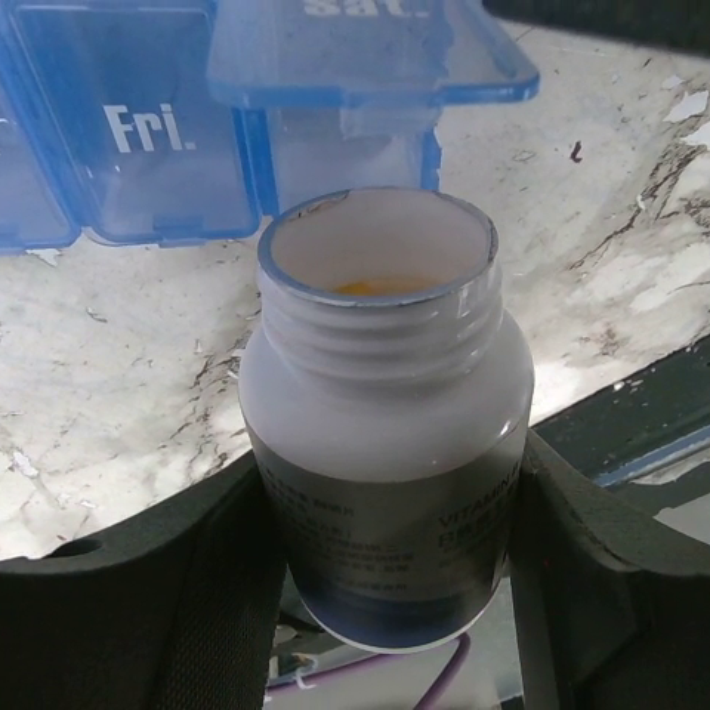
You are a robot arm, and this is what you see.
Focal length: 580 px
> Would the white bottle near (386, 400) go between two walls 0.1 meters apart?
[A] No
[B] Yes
[B] Yes
